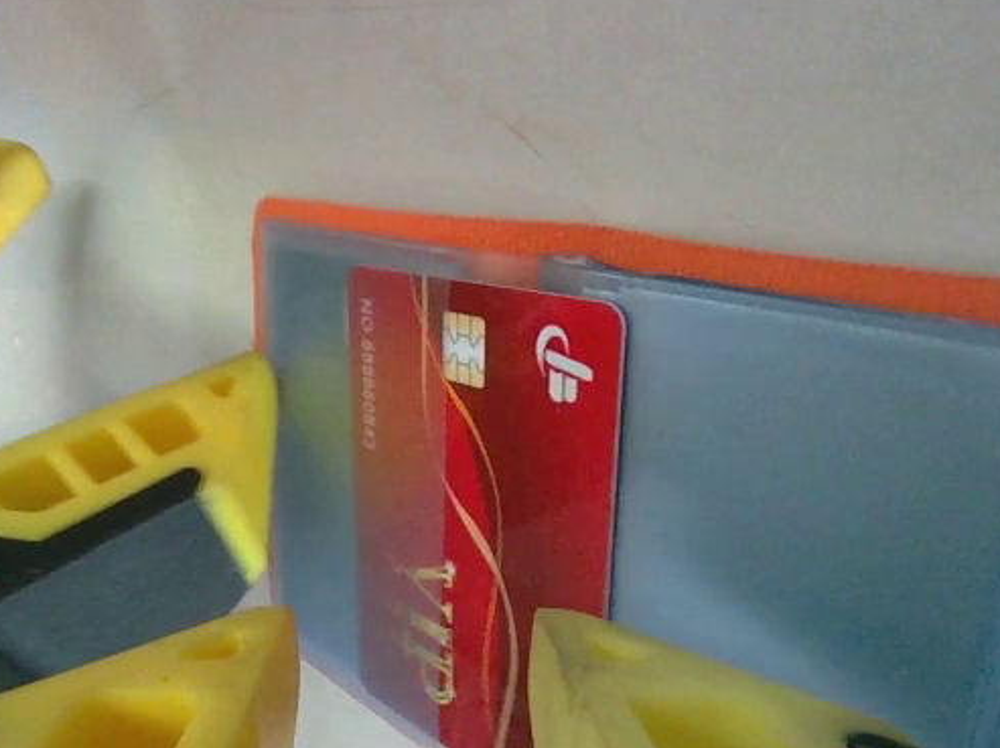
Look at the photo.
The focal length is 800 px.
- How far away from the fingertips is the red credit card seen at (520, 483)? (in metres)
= 0.039
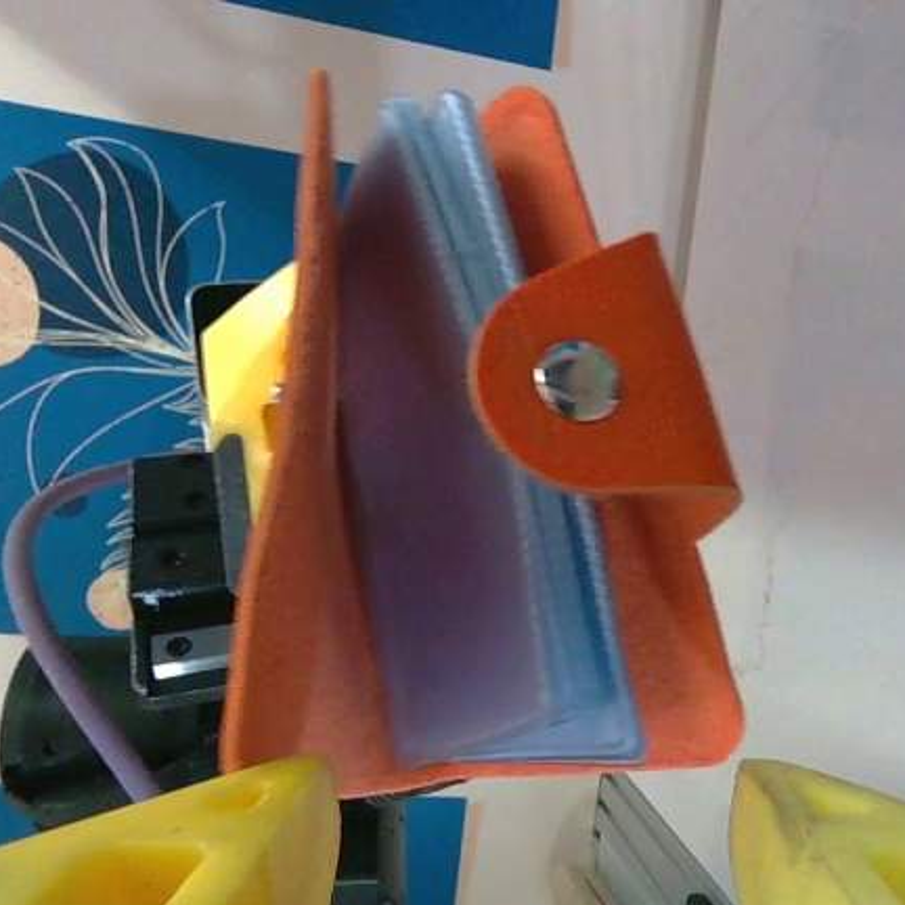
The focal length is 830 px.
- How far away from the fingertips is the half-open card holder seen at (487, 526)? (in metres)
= 0.037
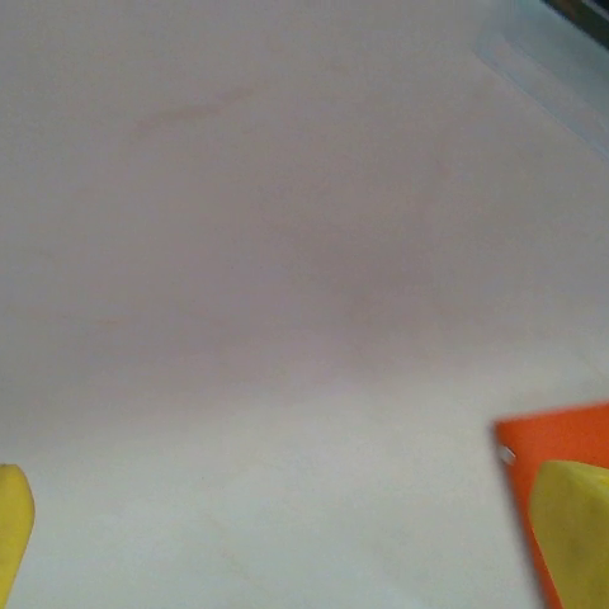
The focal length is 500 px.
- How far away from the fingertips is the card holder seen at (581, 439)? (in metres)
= 0.168
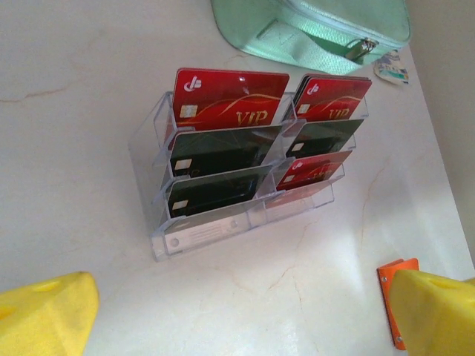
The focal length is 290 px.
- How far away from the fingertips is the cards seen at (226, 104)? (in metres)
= 0.128
